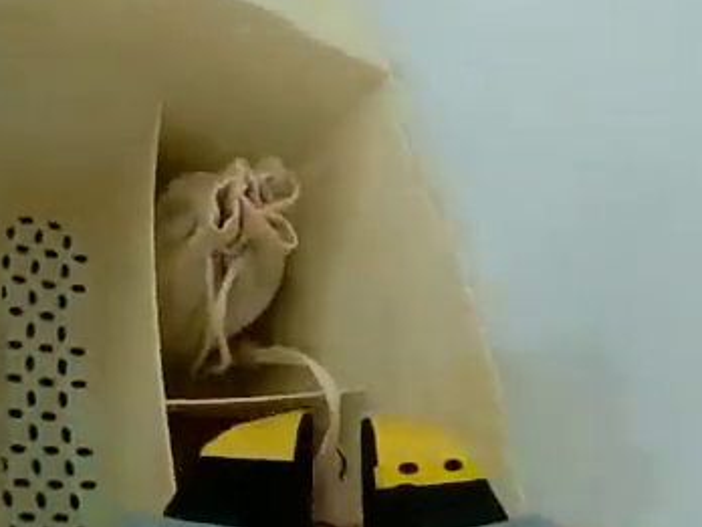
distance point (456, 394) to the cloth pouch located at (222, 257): 8.2 cm.
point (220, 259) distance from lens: 12.9 cm.
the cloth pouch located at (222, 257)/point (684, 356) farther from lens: The cloth pouch located at (222, 257).
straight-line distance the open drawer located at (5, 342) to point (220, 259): 11.8 cm.
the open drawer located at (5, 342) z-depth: 14.0 cm.
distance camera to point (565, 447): 11.6 cm.
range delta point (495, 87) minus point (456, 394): 2.7 cm.
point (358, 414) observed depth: 13.7 cm.
